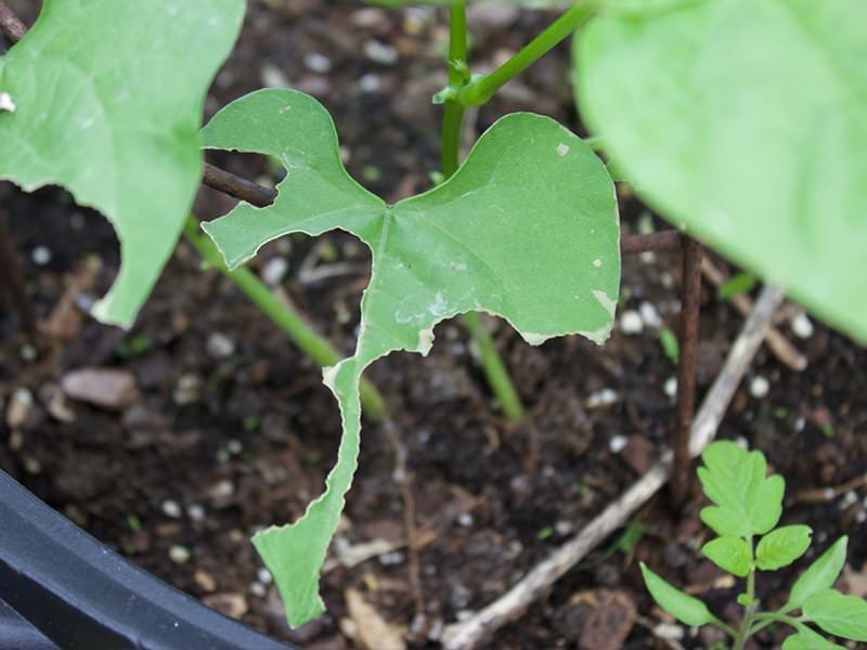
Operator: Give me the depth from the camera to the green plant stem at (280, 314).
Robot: 408 millimetres
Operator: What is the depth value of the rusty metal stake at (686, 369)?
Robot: 366 millimetres
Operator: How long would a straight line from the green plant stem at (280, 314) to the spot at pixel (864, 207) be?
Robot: 199 millimetres
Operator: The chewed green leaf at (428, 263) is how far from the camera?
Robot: 324 millimetres
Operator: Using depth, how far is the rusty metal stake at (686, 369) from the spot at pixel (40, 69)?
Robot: 154 millimetres
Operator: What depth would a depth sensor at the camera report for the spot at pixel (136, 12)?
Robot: 281 millimetres
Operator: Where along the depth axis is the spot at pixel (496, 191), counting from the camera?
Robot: 324 millimetres
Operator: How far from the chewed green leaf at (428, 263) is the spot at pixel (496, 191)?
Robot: 19 millimetres
